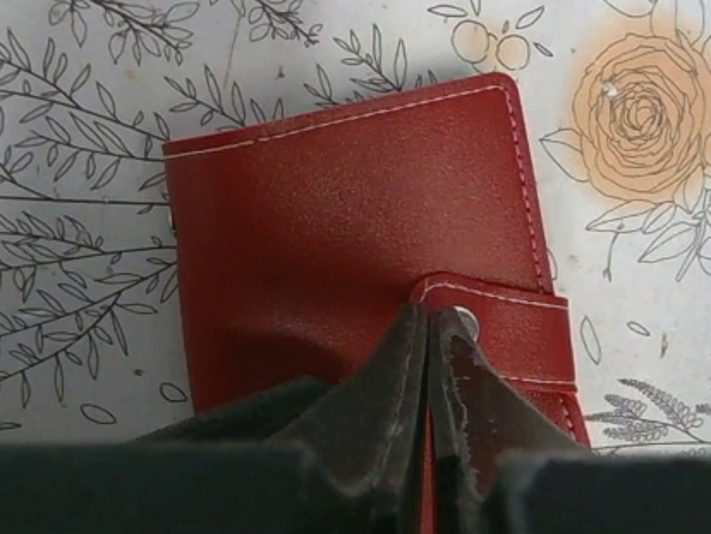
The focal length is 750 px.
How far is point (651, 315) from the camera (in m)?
0.19
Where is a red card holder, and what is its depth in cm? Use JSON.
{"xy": [356, 208], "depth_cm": 15.4}
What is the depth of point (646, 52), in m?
0.18
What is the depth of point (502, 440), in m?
0.08
